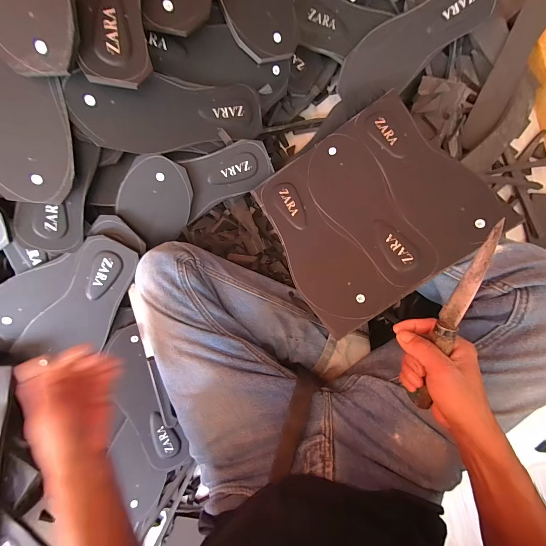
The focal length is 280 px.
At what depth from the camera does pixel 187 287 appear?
1.255ft

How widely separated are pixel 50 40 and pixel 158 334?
1.152 ft

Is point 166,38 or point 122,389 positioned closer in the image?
point 166,38

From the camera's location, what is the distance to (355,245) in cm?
38.9

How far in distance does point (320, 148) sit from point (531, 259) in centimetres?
30.7

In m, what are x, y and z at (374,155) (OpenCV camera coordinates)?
(0.145, -0.168, 0.400)

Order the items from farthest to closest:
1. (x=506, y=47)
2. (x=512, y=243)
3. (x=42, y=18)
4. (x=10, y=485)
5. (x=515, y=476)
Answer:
(x=506, y=47)
(x=10, y=485)
(x=512, y=243)
(x=42, y=18)
(x=515, y=476)

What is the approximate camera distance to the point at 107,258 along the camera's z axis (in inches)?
16.21

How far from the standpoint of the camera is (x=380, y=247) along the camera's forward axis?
37.9 centimetres

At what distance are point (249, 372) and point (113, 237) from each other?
0.281 metres

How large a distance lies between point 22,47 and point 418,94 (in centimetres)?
52.8

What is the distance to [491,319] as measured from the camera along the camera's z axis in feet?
1.099

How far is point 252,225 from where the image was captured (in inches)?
18.85

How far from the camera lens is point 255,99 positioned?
1.387ft

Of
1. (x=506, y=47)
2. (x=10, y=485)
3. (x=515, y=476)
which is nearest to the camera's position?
(x=515, y=476)

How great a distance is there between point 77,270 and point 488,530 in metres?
0.585

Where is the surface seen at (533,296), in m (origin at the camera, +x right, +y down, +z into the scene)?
(0.286, 0.026, 0.307)

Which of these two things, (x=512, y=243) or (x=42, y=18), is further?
(x=512, y=243)

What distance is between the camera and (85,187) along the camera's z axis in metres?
0.384

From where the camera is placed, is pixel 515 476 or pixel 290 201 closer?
pixel 515 476

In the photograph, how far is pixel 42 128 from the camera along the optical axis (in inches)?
13.07

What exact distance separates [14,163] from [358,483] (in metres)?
0.561

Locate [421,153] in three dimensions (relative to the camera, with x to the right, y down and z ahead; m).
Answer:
(0.202, -0.162, 0.379)
